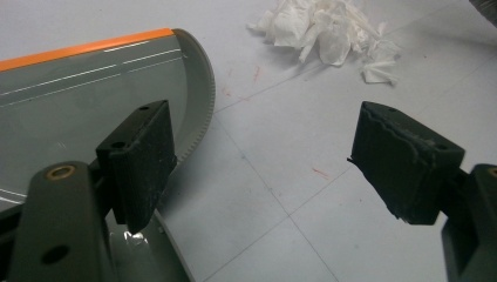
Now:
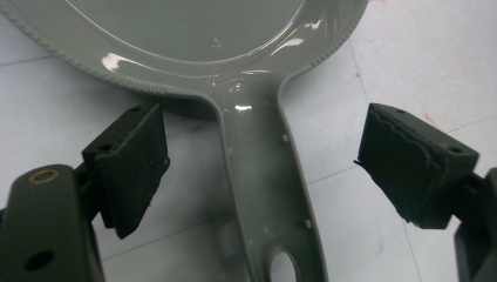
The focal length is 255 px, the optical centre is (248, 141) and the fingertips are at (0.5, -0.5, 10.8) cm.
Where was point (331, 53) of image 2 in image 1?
[196, 144]
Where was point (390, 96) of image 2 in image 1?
[278, 165]
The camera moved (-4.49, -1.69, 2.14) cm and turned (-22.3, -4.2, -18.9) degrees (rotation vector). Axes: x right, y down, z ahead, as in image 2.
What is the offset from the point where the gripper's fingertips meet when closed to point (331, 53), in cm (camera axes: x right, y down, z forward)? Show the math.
Match in image 1: (196, 144)
Lens distortion: small
With the camera's turn undone = (196, 144) rotated by (22.3, 4.2, 18.9) degrees = (231, 26)
Parallax in x = 231 - 331 = -100 px
Pixels from centre = 231 - 248 = -17 px
Depth = (focal length * move right - pixels from centre * move ahead) / parallax = (255 * (-4.49) - (-17) * 2.14) / (-100) = (-1144.95 - (-36.38)) / (-100) = -1108.57 / (-100) = 11.1 cm
Right of the camera = (x - centre x) * depth / focal length = (331 - 248) * 11.1 / 255 = 3.6 cm
Down from the camera = (y - centre y) * depth / focal length = (53 - 141) * 11.1 / 255 = -3.8 cm
From the fingertips = (right, down, depth) - fingertips = (3.6, -3.8, 11.1) - (0.5, -0.5, 10.8) = (3.1, -3.3, 0.3) cm
Between the fingers? no
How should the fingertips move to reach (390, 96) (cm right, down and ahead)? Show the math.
Match in image 1: (278, 165)
Lens distortion: small
With the camera's turn undone = (278, 165) rotated by (22.3, 4.2, 18.9) degrees = (305, 77)
Parallax in x = 305 - 390 = -85 px
Pixels from centre = 305 - 248 = 57 px
Depth = (focal length * move right - pixels from centre * move ahead) / parallax = (255 * (-4.49) - 57 * 2.14) / (-85) = (-1144.95 - 121.98) / (-85) = -1266.93 / (-85) = 14.9 cm
Right of the camera = (x - centre x) * depth / focal length = (390 - 248) * 14.9 / 255 = 8.3 cm
Down from the camera = (y - centre y) * depth / focal length = (96 - 141) * 14.9 / 255 = -2.6 cm
From the fingertips = (right, down, depth) - fingertips = (8.3, -2.6, 14.9) - (0.5, -0.5, 10.8) = (7.8, -2.1, 4.1) cm
Between the fingers? no
